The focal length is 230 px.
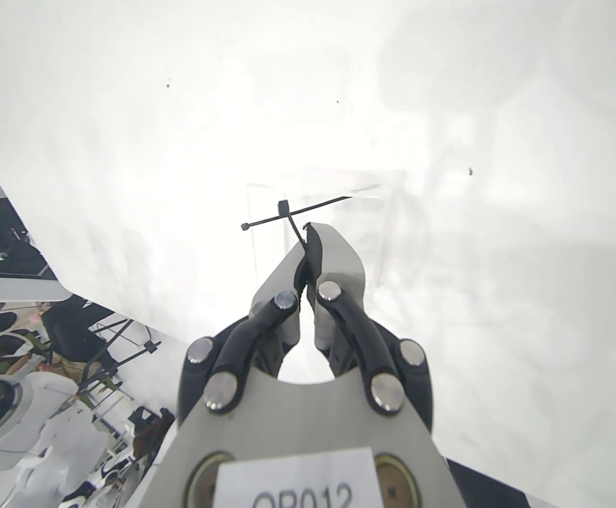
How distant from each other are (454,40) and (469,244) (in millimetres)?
114

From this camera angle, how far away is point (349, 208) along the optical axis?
0.548 ft

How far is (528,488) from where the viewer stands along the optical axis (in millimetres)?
199

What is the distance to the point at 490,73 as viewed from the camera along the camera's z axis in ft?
0.36

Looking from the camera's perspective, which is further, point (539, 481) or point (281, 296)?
point (539, 481)

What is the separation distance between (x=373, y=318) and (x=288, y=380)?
0.17 metres

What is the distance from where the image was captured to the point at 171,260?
0.29 meters

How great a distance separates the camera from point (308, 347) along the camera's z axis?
0.25 meters

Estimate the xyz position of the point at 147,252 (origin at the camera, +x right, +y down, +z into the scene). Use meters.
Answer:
(-0.238, 0.016, 0.313)

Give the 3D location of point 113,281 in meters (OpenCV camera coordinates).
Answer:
(-0.369, 0.074, 0.399)

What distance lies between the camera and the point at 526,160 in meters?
0.12

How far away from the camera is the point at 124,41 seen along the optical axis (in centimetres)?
18.6

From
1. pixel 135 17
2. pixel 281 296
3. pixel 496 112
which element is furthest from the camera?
pixel 135 17

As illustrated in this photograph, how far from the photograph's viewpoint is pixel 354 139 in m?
0.15

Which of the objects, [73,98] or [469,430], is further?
[73,98]

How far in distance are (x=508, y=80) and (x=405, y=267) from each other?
11.9 cm

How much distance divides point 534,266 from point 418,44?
0.15 m
